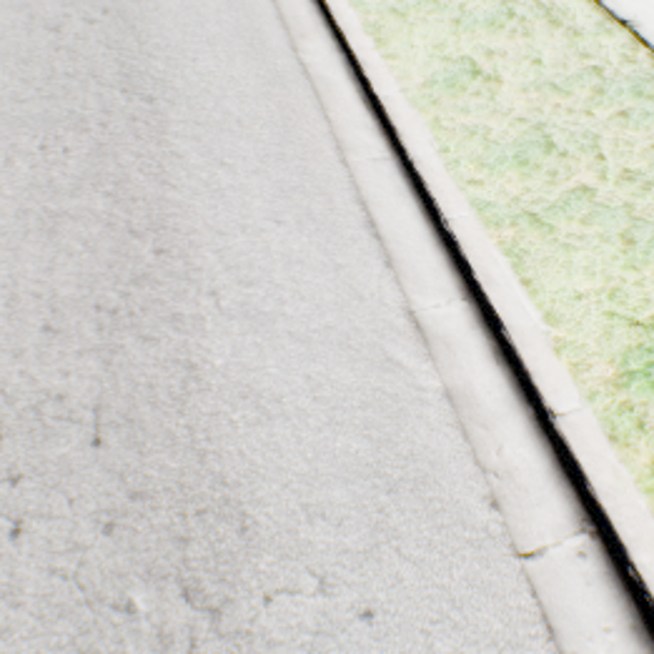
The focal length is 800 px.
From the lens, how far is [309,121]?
5.25m

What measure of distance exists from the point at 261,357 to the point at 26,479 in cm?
106

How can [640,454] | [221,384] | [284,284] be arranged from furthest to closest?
[284,284] → [221,384] → [640,454]

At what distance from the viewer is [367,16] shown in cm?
598

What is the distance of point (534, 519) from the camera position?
326 centimetres

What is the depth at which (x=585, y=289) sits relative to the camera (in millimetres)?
3888

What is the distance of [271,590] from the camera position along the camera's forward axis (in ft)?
10.5

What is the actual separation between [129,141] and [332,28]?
194 centimetres

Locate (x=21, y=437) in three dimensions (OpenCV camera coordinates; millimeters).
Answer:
(-1252, 422, 3762)

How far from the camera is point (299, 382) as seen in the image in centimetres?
382

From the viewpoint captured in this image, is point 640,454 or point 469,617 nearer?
point 469,617

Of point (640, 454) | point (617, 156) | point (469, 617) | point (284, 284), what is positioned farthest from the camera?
point (617, 156)

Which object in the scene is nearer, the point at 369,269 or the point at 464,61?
the point at 369,269

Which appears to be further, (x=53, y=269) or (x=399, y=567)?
(x=53, y=269)

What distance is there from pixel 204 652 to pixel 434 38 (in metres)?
4.33

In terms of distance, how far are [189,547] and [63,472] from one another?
66 cm

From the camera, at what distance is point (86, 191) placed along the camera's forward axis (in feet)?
16.0

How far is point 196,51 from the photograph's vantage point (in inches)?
235

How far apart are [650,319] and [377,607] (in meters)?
1.81

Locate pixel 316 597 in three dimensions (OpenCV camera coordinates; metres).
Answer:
(0.00, 0.95, 3.16)

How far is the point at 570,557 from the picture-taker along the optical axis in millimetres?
3150

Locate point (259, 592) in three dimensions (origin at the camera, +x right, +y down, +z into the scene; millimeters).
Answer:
(-213, 936, 3201)

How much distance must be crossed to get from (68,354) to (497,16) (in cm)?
400
